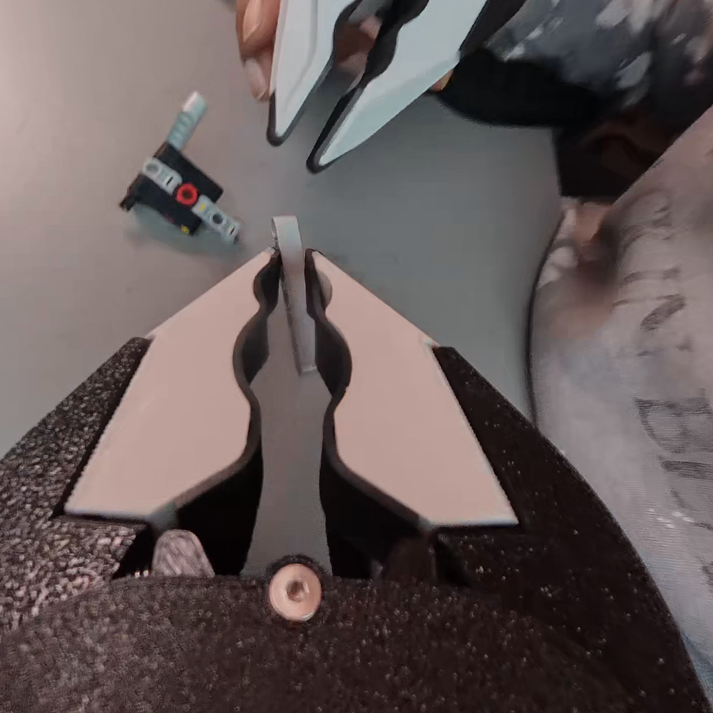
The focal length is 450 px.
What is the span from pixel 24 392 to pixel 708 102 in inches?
17.07

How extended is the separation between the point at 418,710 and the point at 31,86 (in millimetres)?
239

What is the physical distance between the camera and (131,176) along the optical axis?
0.175 meters

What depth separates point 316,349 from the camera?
11.0 cm

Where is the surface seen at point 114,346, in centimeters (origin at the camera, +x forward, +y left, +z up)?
(15.5, 9.1, 0.5)

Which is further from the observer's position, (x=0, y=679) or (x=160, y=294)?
(x=160, y=294)

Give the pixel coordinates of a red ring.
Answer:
(182, 194)

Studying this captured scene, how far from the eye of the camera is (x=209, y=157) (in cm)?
19.7

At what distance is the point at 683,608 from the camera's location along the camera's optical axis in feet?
0.649

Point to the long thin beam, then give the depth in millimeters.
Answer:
[294, 303], 146 millimeters

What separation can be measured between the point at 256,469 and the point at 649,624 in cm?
5.4

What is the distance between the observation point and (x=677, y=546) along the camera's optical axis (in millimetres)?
201

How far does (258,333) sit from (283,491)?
0.291ft

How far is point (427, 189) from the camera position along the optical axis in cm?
26.3

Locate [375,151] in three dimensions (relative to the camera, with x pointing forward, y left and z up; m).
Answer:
(0.252, -0.008, 0.121)

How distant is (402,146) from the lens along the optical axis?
0.866 feet

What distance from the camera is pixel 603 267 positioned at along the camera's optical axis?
0.267m
